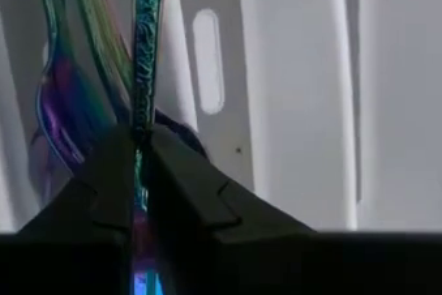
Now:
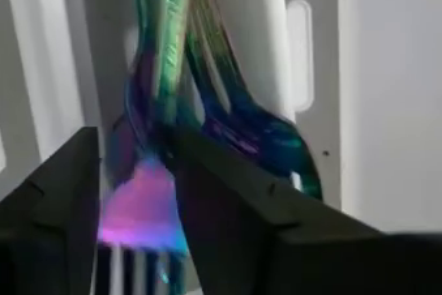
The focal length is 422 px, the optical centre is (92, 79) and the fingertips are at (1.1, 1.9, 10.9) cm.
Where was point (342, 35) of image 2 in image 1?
[247, 42]
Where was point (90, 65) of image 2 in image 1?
[11, 82]
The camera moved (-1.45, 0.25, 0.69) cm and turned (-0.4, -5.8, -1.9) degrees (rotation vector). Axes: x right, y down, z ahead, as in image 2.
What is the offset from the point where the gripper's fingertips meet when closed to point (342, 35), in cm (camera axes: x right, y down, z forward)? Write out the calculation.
In image 1: (247, 42)
Lens distortion: small
With the camera's turn undone = (247, 42) rotated by (0.4, 5.8, 1.9) degrees = (299, 43)
Shift in x = 299 - 342 = -43 px
Pixels from centre = 299 - 92 = 207 px
Depth = (focal length * move right - pixels from centre * move ahead) / shift = (422 * (-1.45) - 207 * 0.69) / (-43) = (-611.9 - 142.83) / (-43) = -754.73 / (-43) = 17.6 cm
Right of the camera = (x - centre x) * depth / focal length = (342 - 92) * 17.6 / 422 = 10.4 cm
Down from the camera = (y - centre y) * depth / focal length = (35 - 79) * 17.6 / 422 = -1.8 cm
Offset = (right, down, depth) - fingertips = (10.4, -1.8, 17.6) - (1.1, 1.9, 10.9) = (9.3, -3.7, 6.7) cm
Would closing now pinch that exact spot? no
